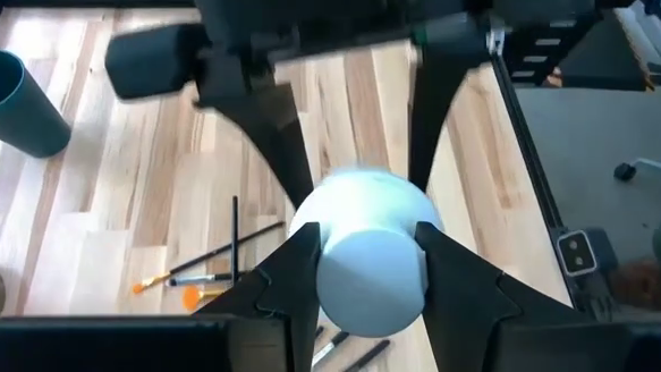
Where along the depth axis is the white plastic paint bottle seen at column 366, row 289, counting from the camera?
approx. 9.1 centimetres
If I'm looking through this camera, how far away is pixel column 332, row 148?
approx. 47.2 centimetres
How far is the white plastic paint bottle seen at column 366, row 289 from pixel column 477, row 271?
approx. 2.8 centimetres
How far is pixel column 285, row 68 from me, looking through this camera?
approx. 52.3 centimetres
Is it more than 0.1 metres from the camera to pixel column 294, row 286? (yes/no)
no
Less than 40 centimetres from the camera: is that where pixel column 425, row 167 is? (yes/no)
yes
